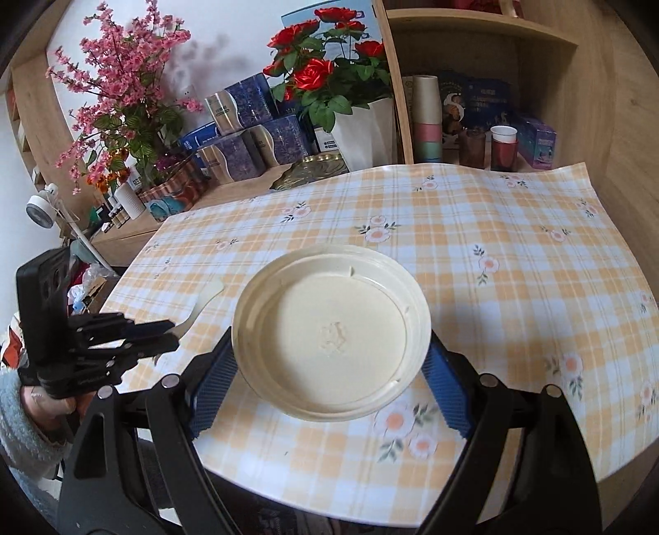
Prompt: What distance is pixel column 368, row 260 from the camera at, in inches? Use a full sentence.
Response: Pixel column 368, row 260 sits 5.2 in from the camera.

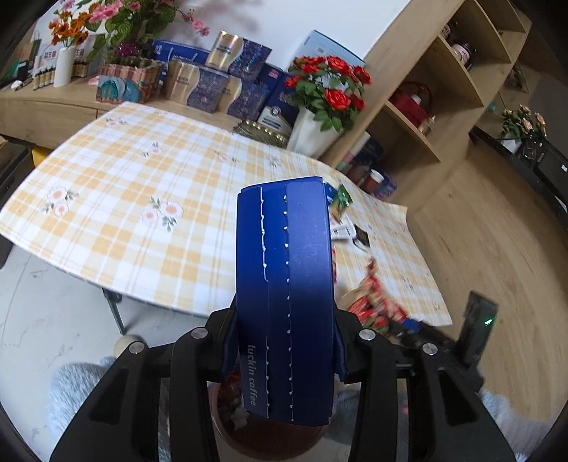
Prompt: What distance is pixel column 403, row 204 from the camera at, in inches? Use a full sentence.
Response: Pixel column 403, row 204 sits 36.0 in from the camera.

